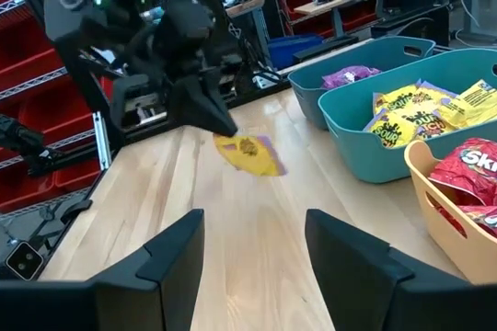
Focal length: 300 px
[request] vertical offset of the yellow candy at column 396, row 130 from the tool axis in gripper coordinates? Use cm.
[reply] 2.5 cm down
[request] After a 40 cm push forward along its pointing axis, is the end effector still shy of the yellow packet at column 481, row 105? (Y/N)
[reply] N
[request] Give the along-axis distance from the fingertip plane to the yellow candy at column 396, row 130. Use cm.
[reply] 24.4 cm
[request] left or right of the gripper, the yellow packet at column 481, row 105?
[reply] right
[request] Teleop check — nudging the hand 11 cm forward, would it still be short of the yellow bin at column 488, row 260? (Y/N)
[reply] N
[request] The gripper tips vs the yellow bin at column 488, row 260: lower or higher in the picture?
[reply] higher
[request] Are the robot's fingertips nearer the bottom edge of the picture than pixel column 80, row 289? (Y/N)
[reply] N
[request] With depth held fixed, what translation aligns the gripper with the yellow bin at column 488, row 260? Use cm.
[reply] 14.1 cm right and 5.6 cm down
